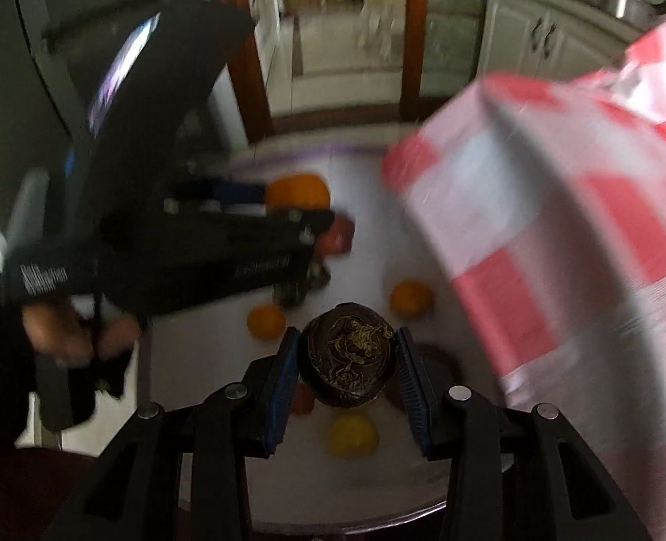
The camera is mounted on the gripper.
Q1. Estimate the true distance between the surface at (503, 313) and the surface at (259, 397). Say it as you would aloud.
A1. One hundred ten millimetres

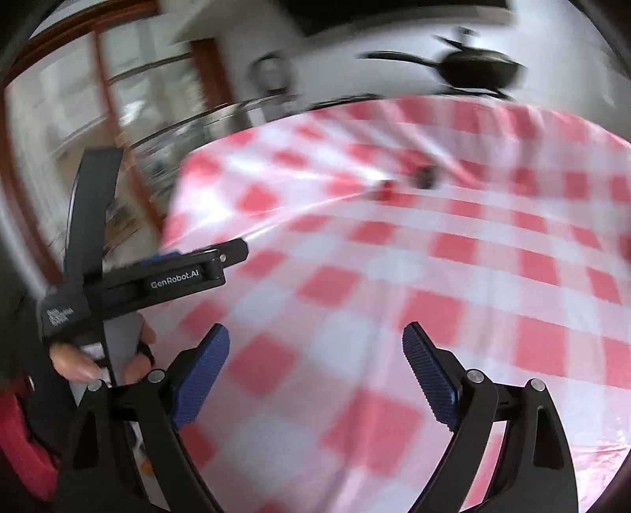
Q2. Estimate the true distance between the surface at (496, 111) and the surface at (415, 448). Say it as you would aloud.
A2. Four hundred fifty-seven millimetres

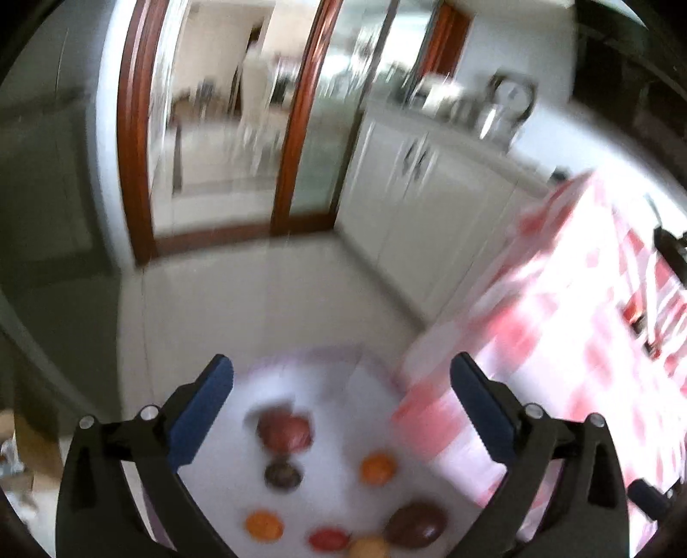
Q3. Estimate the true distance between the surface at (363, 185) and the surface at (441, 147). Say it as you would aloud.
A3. Four hundred sixty-three millimetres

